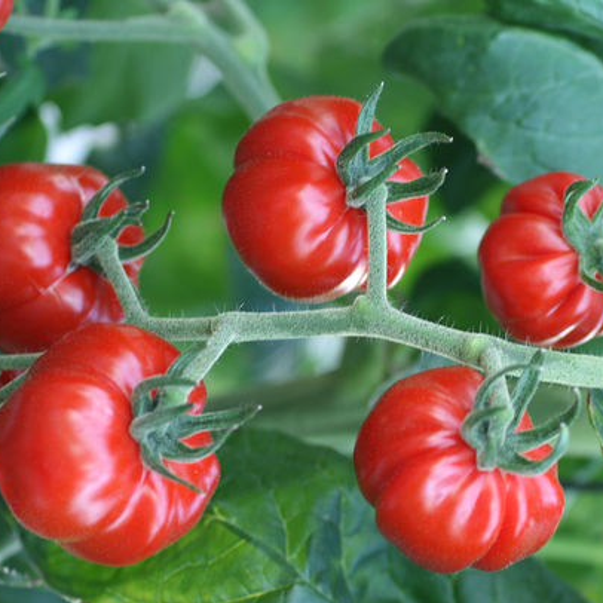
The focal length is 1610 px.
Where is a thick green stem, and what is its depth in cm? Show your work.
Location: (376, 245)
Endpoints: (376, 187), (376, 302)
Span in the image = 302 - 187 = 115 px
Actual span ≈ 2.8 cm
Distance from the camera = focal length * actual span / span in the image = 1610 * 2.8 / 115 = 39.2 cm
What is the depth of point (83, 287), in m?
0.418
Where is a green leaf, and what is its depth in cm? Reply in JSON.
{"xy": [533, 106], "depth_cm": 49.6}
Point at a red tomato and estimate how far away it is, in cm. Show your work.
Location: (94, 452)
Endpoints: (67, 336), (126, 565)
Span in the image = sqrt((126 - 67)^2 + (565 - 336)^2) = 236 px
Actual span ≈ 5.4 cm
Distance from the camera = focal length * actual span / span in the image = 1610 * 5.4 / 236 = 36.8 cm
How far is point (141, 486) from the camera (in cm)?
37.3
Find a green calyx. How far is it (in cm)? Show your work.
Location: (385, 167)
Endpoints: (357, 122), (427, 229)
Span in the image = sqrt((427 - 357)^2 + (229 - 122)^2) = 128 px
Actual span ≈ 3.1 cm
Distance from the camera = focal length * actual span / span in the image = 1610 * 3.1 / 128 = 39.0 cm
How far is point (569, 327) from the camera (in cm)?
42.9
